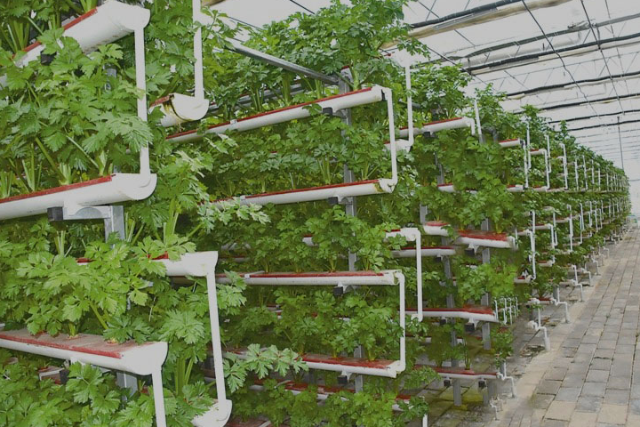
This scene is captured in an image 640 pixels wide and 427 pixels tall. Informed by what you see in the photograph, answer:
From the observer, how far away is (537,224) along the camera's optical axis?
8.38m

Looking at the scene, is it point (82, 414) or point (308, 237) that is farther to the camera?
point (308, 237)

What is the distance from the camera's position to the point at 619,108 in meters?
21.5

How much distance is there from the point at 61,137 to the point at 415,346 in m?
3.53

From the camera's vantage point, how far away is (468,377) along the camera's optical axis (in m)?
4.90

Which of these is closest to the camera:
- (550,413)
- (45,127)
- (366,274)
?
(45,127)

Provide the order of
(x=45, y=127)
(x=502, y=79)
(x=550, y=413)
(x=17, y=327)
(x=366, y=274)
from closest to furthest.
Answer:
(x=45, y=127) < (x=17, y=327) < (x=366, y=274) < (x=550, y=413) < (x=502, y=79)

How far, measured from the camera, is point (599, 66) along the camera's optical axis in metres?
15.5

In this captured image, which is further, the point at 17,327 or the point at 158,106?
the point at 17,327

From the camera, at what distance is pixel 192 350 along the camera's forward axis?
239 cm

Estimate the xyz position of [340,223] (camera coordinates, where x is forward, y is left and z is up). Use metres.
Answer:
(4.08, -0.16, -0.08)

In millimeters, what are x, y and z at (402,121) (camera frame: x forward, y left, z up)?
(4957, -759, 849)

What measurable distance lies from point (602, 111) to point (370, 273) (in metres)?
20.9

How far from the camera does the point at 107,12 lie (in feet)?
6.23

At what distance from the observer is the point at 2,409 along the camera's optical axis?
2.45m

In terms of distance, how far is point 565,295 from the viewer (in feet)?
33.4

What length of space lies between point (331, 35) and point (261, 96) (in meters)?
0.87

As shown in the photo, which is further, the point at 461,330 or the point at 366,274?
the point at 461,330

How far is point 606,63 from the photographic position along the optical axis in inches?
539

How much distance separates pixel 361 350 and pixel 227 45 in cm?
246

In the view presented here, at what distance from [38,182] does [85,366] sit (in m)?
1.00

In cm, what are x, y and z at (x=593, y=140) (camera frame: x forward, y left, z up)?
(2900, -1480, 397)

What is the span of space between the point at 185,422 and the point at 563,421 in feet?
12.2
